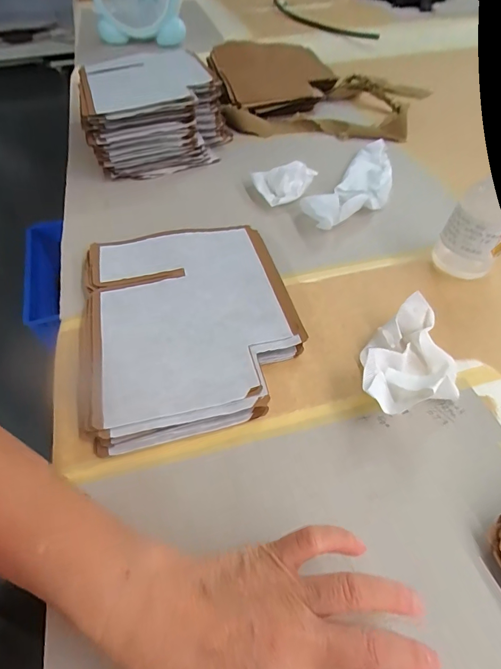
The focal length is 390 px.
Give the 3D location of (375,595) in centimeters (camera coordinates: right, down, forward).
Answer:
(6.8, 14.1, 21.1)

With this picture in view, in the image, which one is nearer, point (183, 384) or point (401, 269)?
point (183, 384)

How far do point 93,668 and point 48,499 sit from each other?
107 millimetres

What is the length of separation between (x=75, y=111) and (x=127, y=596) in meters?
0.800

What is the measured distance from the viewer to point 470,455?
0.319 metres

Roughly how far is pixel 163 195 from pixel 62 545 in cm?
51.4

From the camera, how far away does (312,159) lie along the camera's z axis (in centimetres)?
62.9

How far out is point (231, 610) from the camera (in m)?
0.203

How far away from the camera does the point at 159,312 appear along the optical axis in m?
0.398

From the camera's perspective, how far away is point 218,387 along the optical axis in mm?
340

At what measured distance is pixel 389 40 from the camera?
35.17 inches

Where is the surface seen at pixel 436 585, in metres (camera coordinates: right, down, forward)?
(0.128, 0.172, 0.269)

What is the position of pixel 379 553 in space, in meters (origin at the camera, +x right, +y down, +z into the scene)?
(0.093, 0.158, 0.282)

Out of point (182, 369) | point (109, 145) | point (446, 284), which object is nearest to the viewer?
point (182, 369)

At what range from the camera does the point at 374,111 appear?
744mm

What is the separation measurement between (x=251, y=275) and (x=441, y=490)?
0.881ft

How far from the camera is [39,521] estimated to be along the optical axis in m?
0.211

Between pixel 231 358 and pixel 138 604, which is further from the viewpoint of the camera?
pixel 231 358

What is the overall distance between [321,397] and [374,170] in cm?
40.2

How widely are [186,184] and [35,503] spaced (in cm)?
50.8

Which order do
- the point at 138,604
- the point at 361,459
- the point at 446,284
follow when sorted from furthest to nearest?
the point at 446,284, the point at 361,459, the point at 138,604

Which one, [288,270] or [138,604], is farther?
[288,270]

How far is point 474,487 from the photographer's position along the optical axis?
0.996ft
